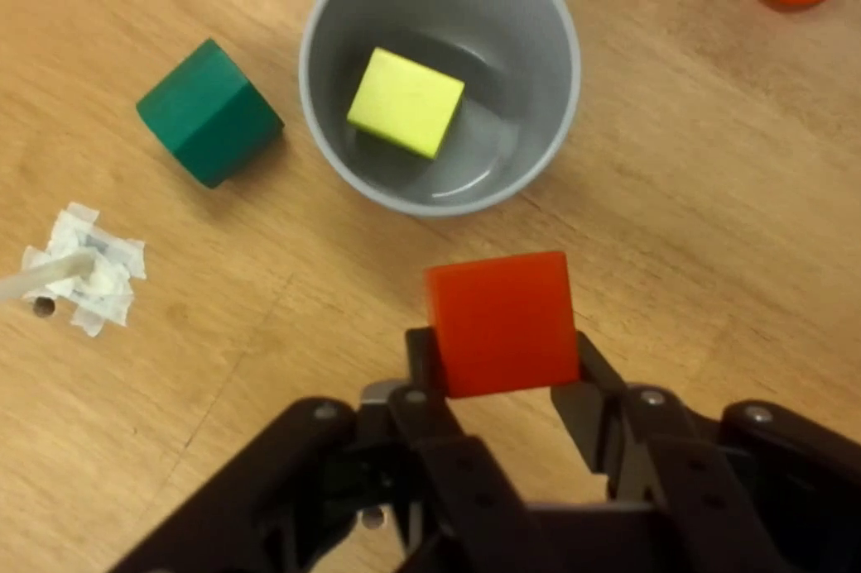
Ignore everything else; how wide is the orange-red cube-shaped block? Use centimetres. 3.2 cm.
